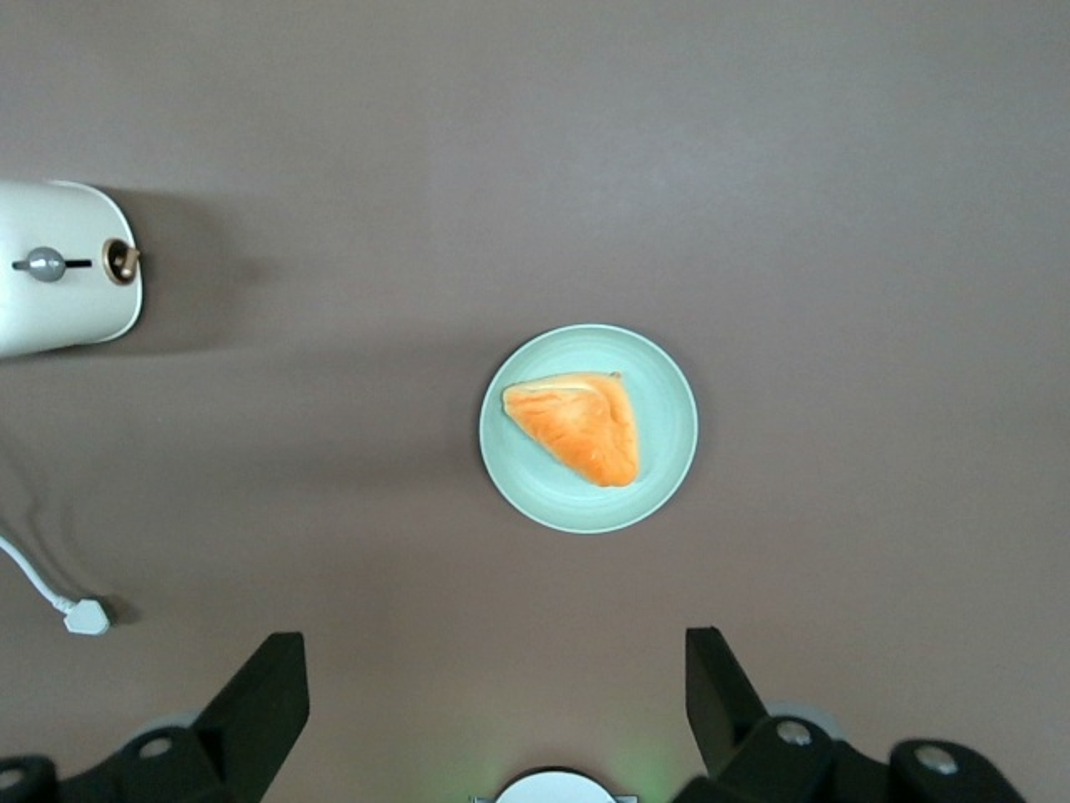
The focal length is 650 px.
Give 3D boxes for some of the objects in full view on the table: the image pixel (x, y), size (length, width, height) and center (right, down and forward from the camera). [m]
- light green plate: [544, 491], [0.196, 0.195, 0.016], [0.050, 0.028, 0.603] m

